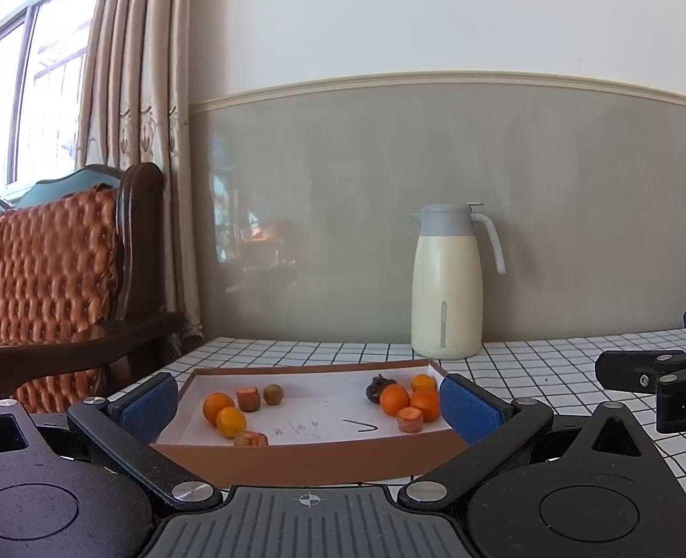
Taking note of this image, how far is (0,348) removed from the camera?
350 mm

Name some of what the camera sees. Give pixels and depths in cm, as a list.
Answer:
- wooden sofa (33,285): 73.4 cm
- cream thermos jug (448,282): 66.7 cm
- shallow brown cardboard tray (310,459): 31.7 cm
- dark fruit (376,386): 50.6 cm
- table (576,370): 56.2 cm
- small brownish round fruit (272,393): 49.6 cm

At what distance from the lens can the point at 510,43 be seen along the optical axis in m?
0.738

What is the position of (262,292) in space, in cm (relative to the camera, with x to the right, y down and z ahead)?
(-17.9, 2.9, 87.9)

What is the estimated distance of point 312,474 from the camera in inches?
12.53

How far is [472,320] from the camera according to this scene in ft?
2.225

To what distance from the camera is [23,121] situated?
1110 mm

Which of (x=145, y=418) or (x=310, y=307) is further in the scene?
(x=310, y=307)

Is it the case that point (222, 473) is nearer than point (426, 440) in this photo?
Yes

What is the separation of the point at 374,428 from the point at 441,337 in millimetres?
278

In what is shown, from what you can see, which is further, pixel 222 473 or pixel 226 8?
pixel 226 8

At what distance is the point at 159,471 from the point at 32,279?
976 mm

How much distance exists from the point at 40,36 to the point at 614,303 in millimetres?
2170

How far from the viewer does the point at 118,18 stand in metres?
0.763

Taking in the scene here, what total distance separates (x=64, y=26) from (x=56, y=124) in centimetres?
44.9

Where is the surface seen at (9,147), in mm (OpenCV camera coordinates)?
(-1307, -531, 1098)

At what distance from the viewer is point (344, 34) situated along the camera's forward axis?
80.2cm

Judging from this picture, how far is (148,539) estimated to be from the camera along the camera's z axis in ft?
0.148
